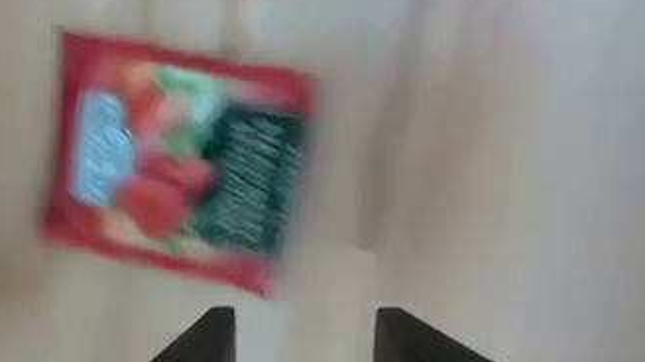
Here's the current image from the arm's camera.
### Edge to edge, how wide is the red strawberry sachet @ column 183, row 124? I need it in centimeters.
7.2 centimeters

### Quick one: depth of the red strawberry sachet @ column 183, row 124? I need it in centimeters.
18.3 centimeters

